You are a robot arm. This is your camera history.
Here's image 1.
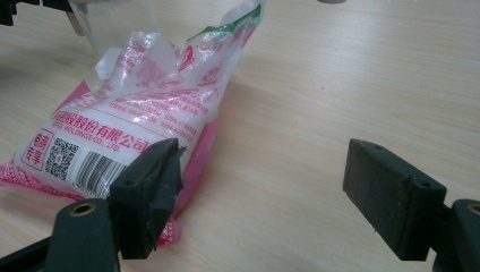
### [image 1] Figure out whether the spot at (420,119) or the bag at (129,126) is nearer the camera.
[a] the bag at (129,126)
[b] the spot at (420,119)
a

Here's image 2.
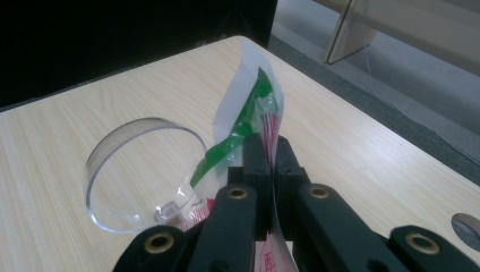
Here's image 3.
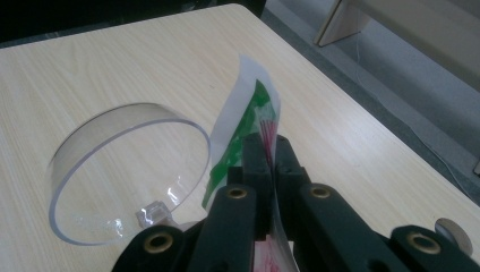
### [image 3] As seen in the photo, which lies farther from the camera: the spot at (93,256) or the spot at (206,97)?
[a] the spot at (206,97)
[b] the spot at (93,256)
a

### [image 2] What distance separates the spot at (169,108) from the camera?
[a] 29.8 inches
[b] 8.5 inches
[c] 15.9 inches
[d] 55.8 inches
c

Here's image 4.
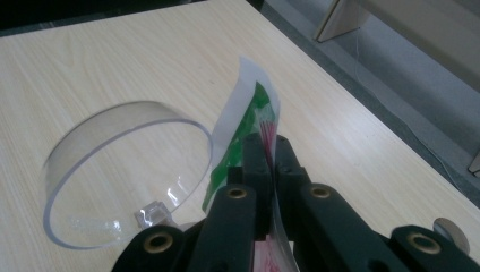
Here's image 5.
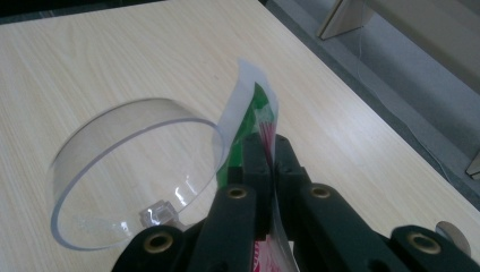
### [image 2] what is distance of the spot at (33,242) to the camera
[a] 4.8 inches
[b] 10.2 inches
b

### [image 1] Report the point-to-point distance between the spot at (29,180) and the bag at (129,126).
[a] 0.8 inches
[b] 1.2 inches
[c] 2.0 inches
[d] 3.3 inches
d

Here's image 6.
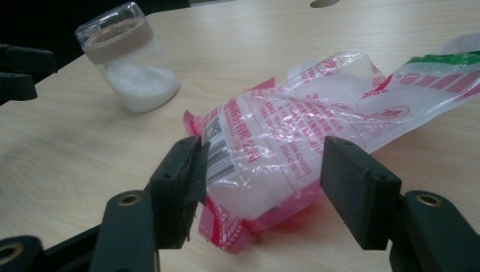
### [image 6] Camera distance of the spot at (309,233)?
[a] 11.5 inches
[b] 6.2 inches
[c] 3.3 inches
b

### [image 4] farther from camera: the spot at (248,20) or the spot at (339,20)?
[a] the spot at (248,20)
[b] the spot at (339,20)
b

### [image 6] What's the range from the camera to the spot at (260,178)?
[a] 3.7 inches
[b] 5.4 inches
b

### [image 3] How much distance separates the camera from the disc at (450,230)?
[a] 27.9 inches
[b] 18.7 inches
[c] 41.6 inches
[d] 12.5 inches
d

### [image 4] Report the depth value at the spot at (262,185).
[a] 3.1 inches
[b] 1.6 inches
a

